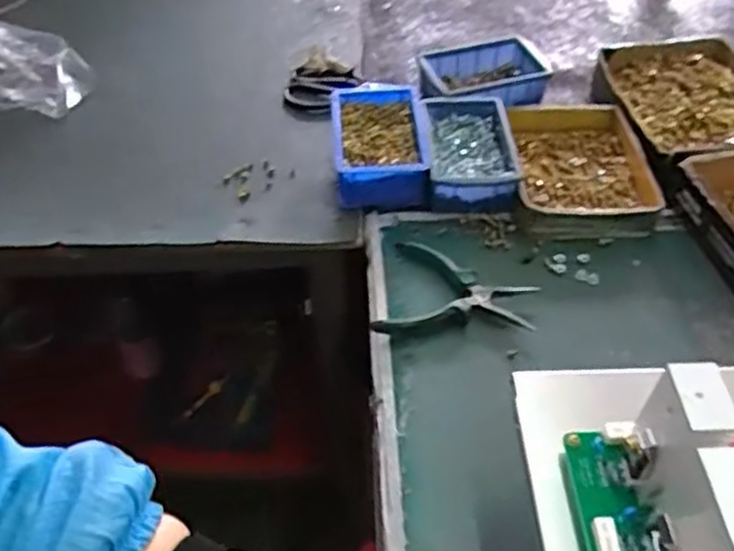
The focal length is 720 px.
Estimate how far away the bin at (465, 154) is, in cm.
79.2
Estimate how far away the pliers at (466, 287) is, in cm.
66.5
